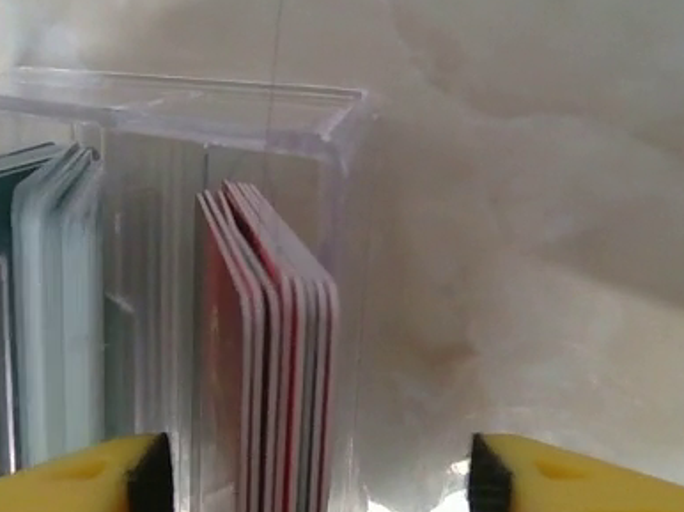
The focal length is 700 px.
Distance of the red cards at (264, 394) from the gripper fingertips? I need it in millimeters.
About 14mm from the red cards at (264, 394).
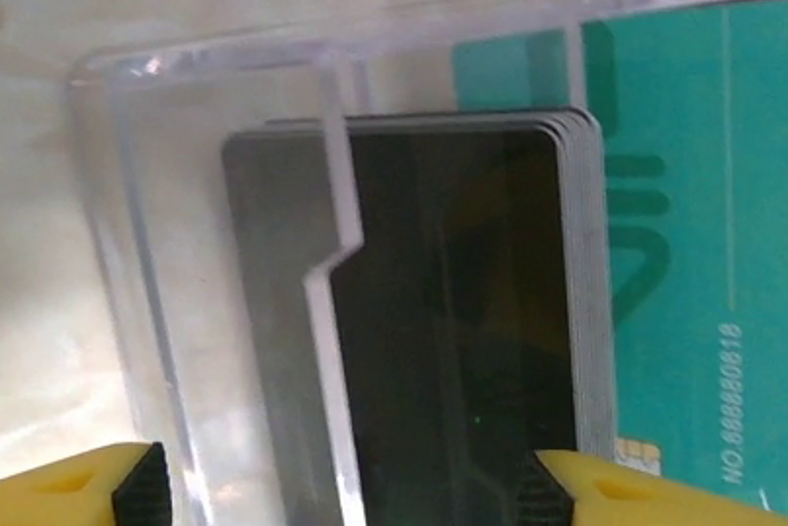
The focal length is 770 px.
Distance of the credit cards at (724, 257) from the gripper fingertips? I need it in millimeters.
About 64mm from the credit cards at (724, 257).
